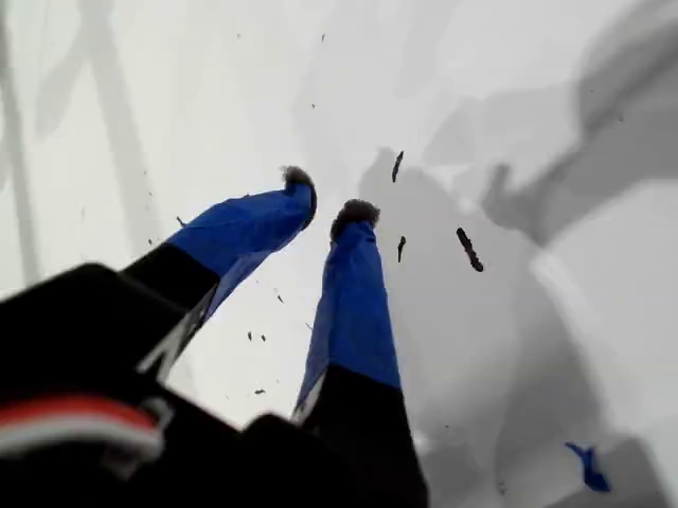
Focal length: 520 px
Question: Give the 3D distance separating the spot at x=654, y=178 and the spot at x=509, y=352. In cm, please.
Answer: About 6.1 cm, straight-line.

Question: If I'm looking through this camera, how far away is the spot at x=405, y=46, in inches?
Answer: 6.5 in from the camera.

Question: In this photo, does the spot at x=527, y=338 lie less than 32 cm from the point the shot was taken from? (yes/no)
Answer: yes

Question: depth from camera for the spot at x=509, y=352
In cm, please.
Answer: The camera is 15.4 cm from the spot at x=509, y=352.

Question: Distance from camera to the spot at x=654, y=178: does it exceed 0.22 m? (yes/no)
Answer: no

